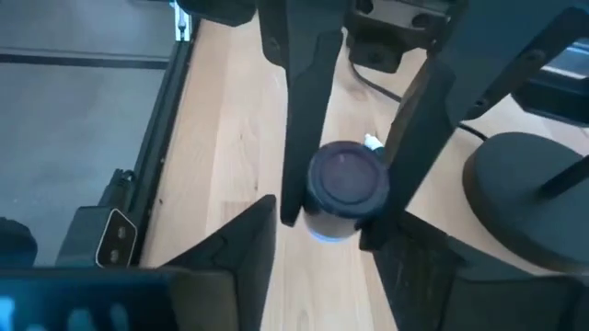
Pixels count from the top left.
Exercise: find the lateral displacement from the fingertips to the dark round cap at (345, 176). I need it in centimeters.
0.3 right
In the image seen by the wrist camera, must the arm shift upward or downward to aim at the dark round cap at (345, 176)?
up
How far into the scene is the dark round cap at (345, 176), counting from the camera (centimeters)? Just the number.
7.9
